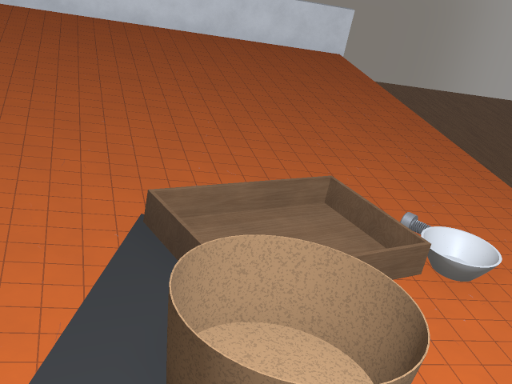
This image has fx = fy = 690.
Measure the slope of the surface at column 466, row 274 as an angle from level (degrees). Roughly 56°.
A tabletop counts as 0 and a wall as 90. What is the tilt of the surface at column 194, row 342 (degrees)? Roughly 84°.
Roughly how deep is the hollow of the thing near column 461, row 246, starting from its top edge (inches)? Roughly 1.1 inches.
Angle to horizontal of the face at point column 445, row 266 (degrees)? Roughly 56°.
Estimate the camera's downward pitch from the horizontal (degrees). Roughly 23°.
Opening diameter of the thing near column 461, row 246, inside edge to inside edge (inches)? Roughly 3.5 inches.
